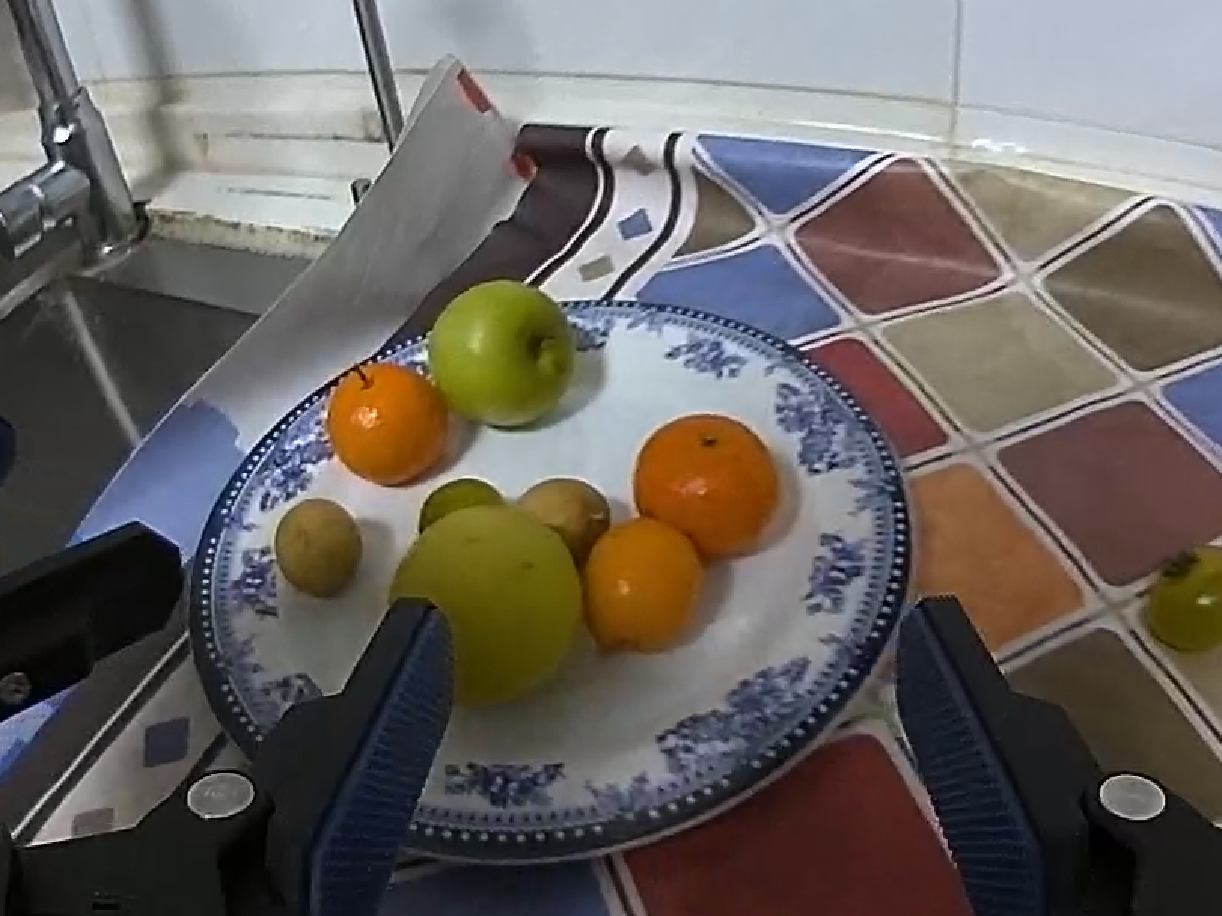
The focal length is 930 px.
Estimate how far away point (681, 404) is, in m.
0.318
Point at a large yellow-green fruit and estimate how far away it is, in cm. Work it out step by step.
Position in the image: (490, 567)
Opposite edges: (446, 517), (545, 678)
Size in the image = √((545 - 446)² + (678 - 517)²) = 189 px
Physical size ≈ 4.6 cm
Depth = focal length × physical size / size in the image = 930 × 4.6 / 189 = 22.6 cm
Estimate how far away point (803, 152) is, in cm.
38.4
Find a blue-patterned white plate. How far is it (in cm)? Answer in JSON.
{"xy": [632, 745], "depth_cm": 21.3}
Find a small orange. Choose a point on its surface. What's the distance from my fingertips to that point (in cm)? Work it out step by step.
Where the fingertips would meet: pixel (682, 619), depth ≈ 12.9 cm
Small orange: pixel (707, 472), depth ≈ 25.4 cm
Forward = object depth - fingertip depth = 25.4 - 12.9 = 12.5 cm
Right of the fingertips ≈ 0.8 cm
Down from the fingertips ≈ -0.7 cm
Straight-line distance = √(forward² + right² + down²) = √(12.5² + 0.8² + (-0.7)²) = 12.5 cm
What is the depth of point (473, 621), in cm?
20.5
